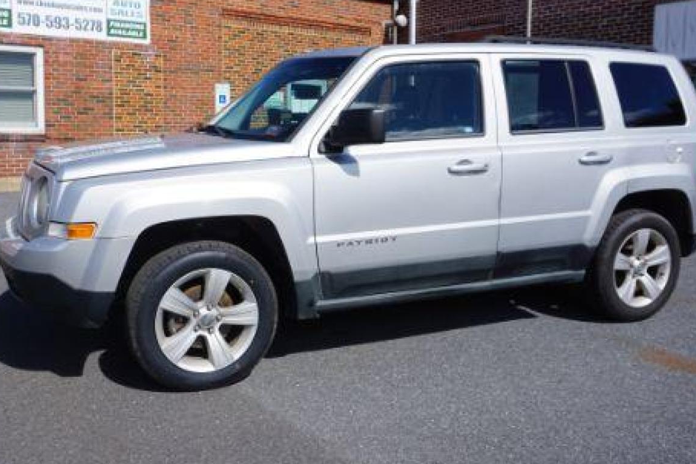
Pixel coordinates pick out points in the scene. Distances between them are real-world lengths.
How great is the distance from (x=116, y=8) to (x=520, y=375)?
11.0m

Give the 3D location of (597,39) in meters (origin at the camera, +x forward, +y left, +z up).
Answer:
(14.10, -4.65, 3.60)

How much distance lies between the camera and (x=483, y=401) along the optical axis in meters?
3.88

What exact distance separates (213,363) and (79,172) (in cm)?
121

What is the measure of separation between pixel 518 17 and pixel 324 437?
43.8 feet

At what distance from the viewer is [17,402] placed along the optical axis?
3675mm

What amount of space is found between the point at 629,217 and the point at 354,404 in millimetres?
2597

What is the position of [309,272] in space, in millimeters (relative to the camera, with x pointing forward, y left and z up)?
(4091, 211, -223)

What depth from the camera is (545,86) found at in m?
4.99

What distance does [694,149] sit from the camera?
553 cm

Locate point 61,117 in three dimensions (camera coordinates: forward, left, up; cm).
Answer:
(1249, 495, 198)

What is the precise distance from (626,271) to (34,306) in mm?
3925

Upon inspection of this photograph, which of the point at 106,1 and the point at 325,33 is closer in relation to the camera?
the point at 106,1

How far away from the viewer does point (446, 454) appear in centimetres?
329

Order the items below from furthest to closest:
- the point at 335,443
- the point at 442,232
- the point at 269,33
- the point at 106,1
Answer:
the point at 269,33 > the point at 106,1 > the point at 442,232 > the point at 335,443

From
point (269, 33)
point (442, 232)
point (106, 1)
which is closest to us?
point (442, 232)

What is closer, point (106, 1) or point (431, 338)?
point (431, 338)

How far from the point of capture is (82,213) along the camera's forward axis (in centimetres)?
356

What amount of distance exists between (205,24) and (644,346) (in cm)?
1124

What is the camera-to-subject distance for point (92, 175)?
143 inches

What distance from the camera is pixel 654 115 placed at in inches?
214

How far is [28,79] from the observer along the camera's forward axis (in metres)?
12.2

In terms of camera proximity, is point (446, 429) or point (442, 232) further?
point (442, 232)
